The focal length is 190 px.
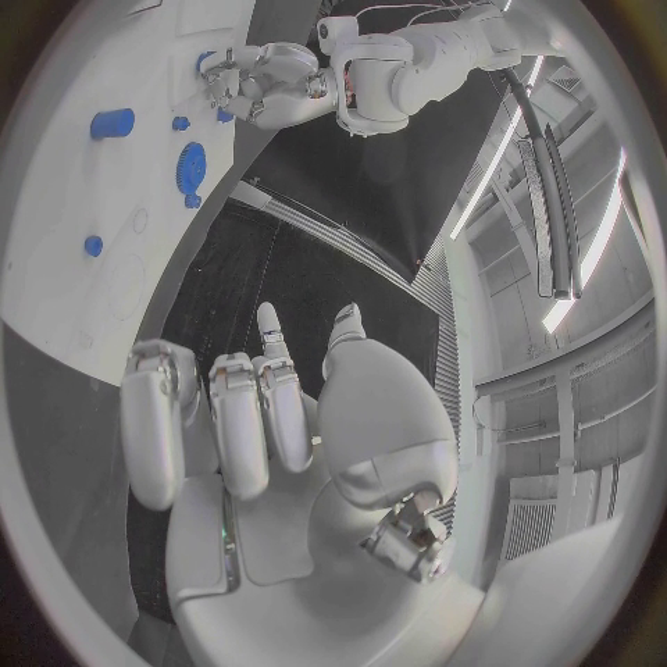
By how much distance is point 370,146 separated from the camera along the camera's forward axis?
78.1 cm

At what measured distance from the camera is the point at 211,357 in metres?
0.680

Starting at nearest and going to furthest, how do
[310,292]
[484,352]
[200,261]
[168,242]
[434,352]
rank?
1. [168,242]
2. [200,261]
3. [310,292]
4. [434,352]
5. [484,352]

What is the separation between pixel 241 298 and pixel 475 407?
7.080 feet

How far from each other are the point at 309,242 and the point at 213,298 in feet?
1.677

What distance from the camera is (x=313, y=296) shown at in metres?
0.899

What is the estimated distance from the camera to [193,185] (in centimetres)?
19.6

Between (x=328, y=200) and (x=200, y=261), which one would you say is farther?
(x=328, y=200)

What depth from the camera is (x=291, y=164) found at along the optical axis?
0.826 meters

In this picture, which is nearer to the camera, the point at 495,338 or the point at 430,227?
the point at 430,227

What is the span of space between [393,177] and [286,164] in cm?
58.9

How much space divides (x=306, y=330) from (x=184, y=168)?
720 millimetres

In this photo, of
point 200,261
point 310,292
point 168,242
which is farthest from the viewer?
point 310,292

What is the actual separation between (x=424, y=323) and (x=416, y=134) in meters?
0.969

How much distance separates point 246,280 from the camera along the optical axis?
778 mm

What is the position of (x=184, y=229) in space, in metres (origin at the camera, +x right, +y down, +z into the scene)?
(-0.233, -0.135, 0.235)

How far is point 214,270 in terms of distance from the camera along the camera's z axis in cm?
70.9

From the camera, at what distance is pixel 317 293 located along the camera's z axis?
0.910 metres

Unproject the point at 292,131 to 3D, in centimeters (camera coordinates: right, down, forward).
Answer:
(-17.4, -81.1, 72.2)

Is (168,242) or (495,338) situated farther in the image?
(495,338)

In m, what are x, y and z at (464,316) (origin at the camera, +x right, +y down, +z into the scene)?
(1.521, -0.158, 1.753)

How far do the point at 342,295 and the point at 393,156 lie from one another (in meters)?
0.689

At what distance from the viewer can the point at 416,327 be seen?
3.895 feet
